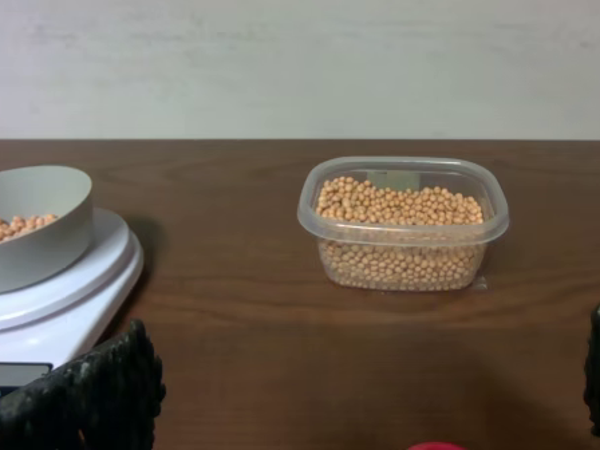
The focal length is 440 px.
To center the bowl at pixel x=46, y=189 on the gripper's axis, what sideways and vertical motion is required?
left: 26.6 cm; down: 6.5 cm

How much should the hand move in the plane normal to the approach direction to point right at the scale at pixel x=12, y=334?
left: 23.6 cm; down: 12.7 cm

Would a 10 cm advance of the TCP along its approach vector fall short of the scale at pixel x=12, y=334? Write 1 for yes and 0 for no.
1

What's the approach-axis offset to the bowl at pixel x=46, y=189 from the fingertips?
26.0 cm

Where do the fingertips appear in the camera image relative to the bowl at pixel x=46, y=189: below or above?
below

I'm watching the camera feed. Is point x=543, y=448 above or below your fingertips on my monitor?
below

